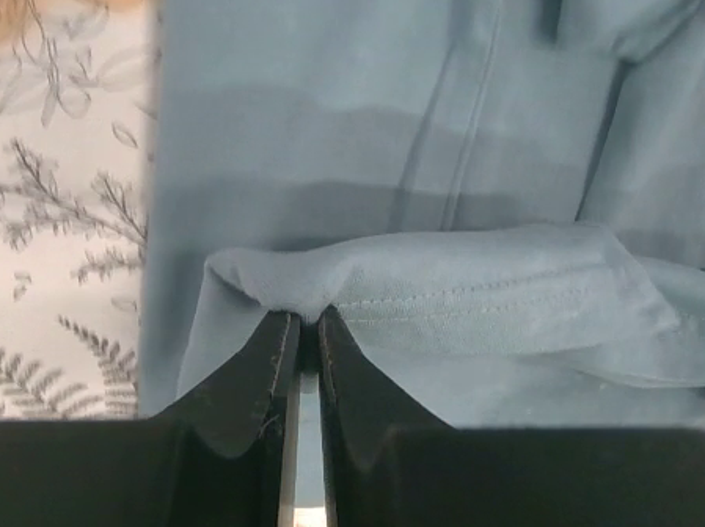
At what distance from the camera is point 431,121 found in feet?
0.685

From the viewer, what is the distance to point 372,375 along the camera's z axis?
9.8 centimetres

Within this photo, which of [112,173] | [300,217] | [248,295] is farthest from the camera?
[300,217]

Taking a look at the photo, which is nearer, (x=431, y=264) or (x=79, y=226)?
(x=431, y=264)

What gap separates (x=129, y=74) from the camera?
177mm

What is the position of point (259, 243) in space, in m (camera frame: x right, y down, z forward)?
(-0.032, -0.007, 0.209)

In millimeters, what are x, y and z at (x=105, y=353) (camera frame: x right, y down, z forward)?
(-87, 32, 214)

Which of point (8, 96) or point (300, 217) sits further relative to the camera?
point (300, 217)

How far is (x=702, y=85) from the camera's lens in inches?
8.84

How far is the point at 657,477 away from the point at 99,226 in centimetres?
18.9

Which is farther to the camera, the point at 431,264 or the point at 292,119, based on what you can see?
the point at 292,119

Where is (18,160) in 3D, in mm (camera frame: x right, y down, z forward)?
(-101, -31, 177)

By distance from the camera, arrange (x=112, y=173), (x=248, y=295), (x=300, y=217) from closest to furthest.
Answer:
(x=248, y=295), (x=112, y=173), (x=300, y=217)

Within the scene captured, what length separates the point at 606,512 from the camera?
3.2cm

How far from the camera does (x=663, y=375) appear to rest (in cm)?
20.6

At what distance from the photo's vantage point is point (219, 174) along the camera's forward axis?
19.6cm

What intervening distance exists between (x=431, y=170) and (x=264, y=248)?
0.064 meters

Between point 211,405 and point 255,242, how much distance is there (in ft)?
0.421

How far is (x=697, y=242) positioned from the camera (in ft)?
0.860

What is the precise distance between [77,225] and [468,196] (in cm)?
13.4

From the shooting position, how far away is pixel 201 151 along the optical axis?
192 mm

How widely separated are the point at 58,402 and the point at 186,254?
0.242 feet

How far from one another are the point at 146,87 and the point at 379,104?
7.4 cm
